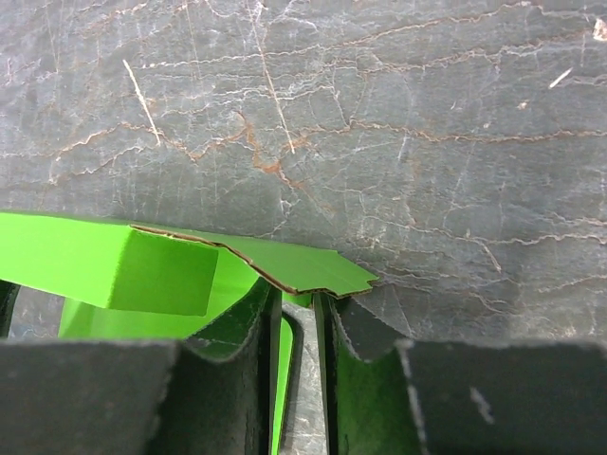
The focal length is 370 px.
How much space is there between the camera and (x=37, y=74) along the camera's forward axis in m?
0.279

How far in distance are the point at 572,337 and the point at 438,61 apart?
0.108 metres

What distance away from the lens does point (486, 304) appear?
0.423 feet

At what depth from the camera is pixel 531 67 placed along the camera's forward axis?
0.418ft

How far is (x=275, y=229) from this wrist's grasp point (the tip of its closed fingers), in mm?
30

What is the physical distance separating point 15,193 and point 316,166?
256mm

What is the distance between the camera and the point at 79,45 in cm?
25.6

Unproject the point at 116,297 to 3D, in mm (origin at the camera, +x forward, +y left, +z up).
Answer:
(100, 50, -19)

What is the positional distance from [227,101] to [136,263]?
11.5 cm

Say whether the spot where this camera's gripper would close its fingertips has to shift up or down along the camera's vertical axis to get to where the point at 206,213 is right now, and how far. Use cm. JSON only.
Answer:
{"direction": "up", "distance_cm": 2.6}

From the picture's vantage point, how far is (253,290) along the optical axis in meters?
0.116

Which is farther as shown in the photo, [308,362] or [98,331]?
[98,331]

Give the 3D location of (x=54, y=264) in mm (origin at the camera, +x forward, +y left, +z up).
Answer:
(111, 75, -11)

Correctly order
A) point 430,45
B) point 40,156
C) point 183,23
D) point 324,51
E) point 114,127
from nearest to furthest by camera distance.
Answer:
point 430,45 < point 324,51 < point 183,23 < point 114,127 < point 40,156

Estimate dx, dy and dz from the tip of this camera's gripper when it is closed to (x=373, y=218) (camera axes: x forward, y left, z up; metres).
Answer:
(0.001, -0.031, 0.022)

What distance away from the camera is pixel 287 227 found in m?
0.168

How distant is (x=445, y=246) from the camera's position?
137 mm

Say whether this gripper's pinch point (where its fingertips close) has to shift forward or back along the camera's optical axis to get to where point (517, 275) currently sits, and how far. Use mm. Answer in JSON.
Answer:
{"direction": "back", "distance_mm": 24}

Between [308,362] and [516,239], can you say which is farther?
[308,362]

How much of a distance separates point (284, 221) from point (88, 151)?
0.159m

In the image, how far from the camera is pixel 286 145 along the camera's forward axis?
17.1 centimetres

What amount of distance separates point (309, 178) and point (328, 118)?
0.090ft

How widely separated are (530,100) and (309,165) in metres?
0.086

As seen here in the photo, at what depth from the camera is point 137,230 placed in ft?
0.327

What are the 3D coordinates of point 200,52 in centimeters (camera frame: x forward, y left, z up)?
(20.1, 5.5, 9.6)

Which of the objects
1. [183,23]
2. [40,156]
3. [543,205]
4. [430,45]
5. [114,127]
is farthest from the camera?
[40,156]

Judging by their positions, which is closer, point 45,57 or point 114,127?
point 114,127
